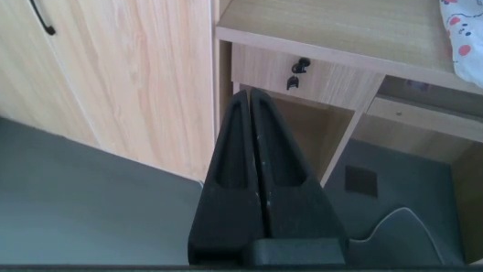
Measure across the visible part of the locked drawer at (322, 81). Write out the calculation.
True size ~ 25.2 cm
Endpoints: (233, 62), (374, 93)
Size in pixels = sqrt((374 - 233)**2 + (93 - 62)**2) = 144 px
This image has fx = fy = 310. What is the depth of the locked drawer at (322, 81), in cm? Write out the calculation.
Depth = focal length * true size / size in pixels = 310 * 25.2 / 144 = 54.2 cm
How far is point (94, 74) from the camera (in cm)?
70.8
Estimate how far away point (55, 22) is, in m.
0.629
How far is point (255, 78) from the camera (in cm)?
58.3
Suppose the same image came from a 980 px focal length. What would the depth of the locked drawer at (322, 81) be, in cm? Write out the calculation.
Depth = focal length * true size / size in pixels = 980 * 25.2 / 144 = 171.5 cm
